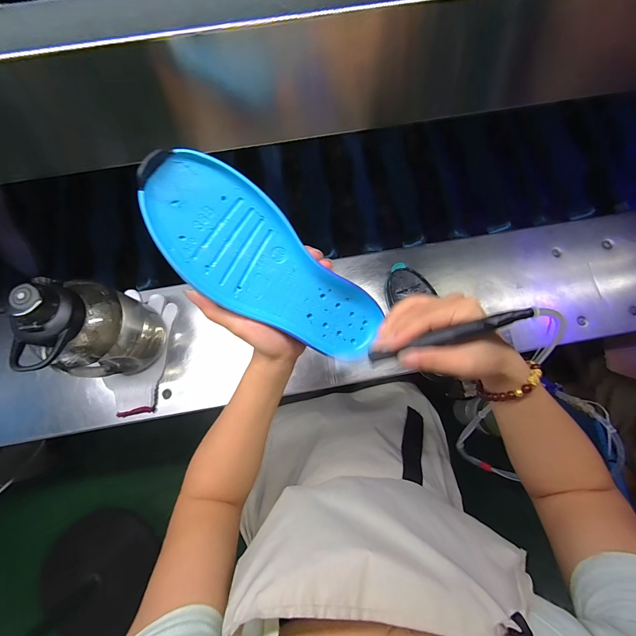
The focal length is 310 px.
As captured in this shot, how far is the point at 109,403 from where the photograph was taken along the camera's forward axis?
532 millimetres

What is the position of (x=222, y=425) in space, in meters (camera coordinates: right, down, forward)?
(-0.099, 0.111, 0.317)

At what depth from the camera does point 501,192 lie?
2.305ft

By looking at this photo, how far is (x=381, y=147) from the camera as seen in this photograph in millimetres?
717

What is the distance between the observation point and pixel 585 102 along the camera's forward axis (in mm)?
762

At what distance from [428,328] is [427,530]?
0.529 ft

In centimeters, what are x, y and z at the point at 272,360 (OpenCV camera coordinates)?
(-4.3, 4.1, 29.3)

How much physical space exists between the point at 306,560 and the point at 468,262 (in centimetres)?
58.4

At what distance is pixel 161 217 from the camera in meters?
0.217

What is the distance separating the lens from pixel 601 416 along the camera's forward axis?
0.385 m

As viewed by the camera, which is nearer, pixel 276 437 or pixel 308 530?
pixel 308 530

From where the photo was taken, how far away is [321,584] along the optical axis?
7.37 inches

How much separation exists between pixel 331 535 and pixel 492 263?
58.7cm

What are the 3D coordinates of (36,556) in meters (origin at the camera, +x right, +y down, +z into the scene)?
(-0.929, 0.787, 1.009)

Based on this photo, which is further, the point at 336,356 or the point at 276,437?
the point at 276,437

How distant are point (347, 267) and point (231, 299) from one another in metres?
0.372

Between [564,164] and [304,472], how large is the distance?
35.46 inches

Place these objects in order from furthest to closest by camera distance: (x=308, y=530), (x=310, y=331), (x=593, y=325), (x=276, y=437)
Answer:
(x=593, y=325)
(x=276, y=437)
(x=310, y=331)
(x=308, y=530)

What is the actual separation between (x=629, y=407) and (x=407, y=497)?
0.750m

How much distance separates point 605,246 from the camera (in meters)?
0.661

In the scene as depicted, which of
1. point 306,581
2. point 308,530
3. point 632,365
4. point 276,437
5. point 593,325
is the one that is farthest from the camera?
point 632,365

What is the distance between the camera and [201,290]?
0.247m
